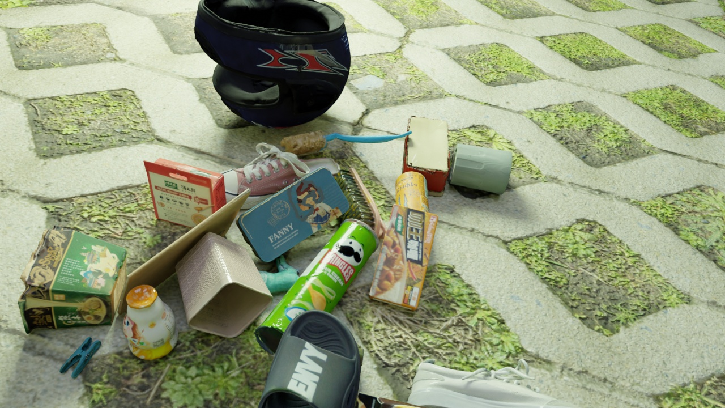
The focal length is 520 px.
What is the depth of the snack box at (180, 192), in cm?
83.1
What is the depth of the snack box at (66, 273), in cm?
70.6
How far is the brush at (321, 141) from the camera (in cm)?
99.5
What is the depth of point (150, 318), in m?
0.64
